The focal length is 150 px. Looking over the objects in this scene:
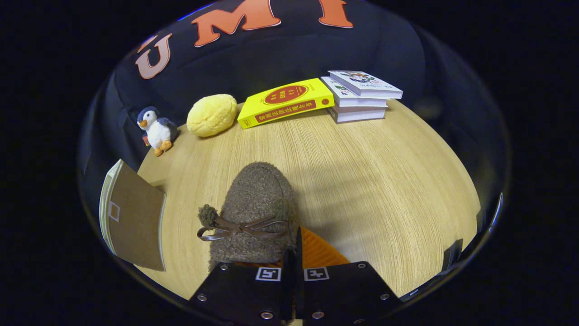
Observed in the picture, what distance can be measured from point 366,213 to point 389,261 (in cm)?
10.4

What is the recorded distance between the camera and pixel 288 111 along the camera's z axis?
35.4 cm

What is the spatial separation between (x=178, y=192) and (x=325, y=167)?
34.8 centimetres

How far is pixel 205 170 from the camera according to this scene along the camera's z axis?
307mm

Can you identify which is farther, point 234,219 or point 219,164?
point 219,164

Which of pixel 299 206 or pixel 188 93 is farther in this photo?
pixel 188 93

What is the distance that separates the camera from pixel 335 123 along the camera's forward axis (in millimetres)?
343

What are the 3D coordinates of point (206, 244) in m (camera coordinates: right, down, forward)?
(-0.158, 0.155, 0.200)

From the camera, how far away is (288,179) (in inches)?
10.38

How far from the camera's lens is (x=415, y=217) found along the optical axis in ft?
0.593

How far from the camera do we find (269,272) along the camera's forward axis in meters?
0.063

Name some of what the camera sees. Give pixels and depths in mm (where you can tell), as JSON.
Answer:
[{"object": "plush penguin toy", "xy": [155, 129]}, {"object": "yellow bumpy sponge ball", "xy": [212, 114], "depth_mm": 333}, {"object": "brown cardboard box lid", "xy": [135, 217]}, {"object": "leather bow", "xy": [241, 229], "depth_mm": 107}, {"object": "yellow book", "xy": [285, 102], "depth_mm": 344}, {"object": "pale wooden round table", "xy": [384, 181], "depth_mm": 235}]

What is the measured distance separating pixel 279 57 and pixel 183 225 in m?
0.655

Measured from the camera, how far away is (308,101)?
0.333 m

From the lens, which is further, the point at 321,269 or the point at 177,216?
the point at 177,216

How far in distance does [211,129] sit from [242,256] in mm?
391

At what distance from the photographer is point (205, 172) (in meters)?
0.305

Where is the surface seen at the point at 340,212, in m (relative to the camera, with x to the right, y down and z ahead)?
(0.072, 0.077, 0.214)
